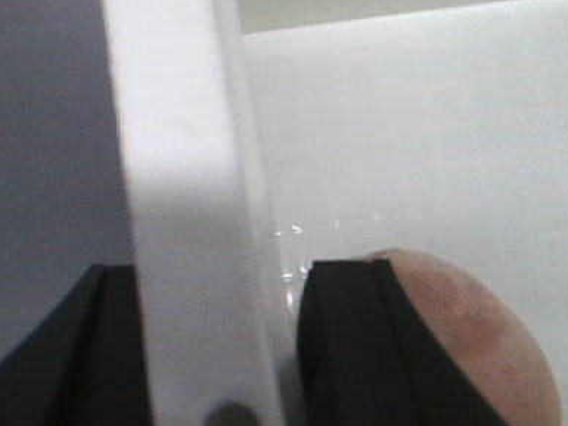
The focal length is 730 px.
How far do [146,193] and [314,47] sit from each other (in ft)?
0.89

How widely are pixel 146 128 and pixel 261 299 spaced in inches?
0.90

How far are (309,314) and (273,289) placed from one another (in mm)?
23

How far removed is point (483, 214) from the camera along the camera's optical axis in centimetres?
33.2

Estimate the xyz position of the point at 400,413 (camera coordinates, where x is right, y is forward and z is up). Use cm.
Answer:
(1.2, 8.2, -2.1)

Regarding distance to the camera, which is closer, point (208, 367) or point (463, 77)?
point (208, 367)

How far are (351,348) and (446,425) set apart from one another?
1.5cm

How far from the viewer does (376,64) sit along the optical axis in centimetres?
34.1

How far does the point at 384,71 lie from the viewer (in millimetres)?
340

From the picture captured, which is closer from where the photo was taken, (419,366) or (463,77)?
(419,366)

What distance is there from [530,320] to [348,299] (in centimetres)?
24.7

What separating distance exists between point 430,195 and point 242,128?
0.26 meters

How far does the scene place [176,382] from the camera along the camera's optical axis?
76 mm

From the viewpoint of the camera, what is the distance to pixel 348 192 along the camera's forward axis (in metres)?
0.33

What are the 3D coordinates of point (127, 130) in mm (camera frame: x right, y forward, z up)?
(-18, 81, 9)

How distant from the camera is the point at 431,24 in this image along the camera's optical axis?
1.139 ft

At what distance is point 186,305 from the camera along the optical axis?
0.257ft

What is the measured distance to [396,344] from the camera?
0.09 metres

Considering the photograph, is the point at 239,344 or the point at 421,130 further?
the point at 421,130

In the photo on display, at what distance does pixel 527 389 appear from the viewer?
0.817 feet

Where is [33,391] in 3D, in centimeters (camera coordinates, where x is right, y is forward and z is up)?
(-2.7, 8.0, -1.9)
